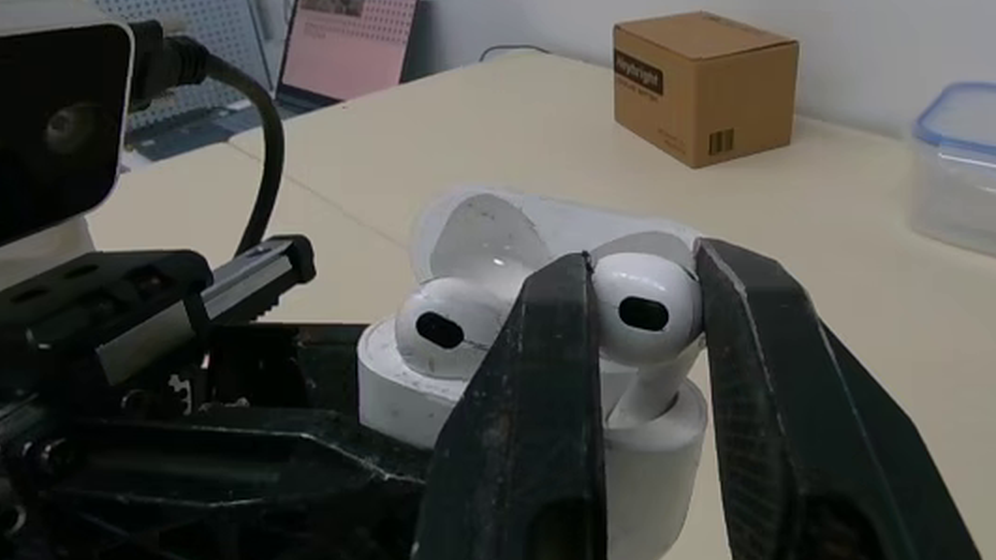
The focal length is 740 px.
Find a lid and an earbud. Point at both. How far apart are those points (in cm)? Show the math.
Lid: at (697, 36), depth ~ 63.7 cm
Earbud: at (446, 326), depth ~ 10.0 cm
Offset in the image plane ~ 19.7 cm
Depth offset = 63.7 - 10.0 = 53.7 cm
Total distance = sqrt(offset in the image plane**2 + depth offset**2) = sqrt(19.7**2 + 53.7**2) = 57.2 cm
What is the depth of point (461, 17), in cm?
101.7
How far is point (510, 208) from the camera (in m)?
0.11
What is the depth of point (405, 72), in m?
1.07
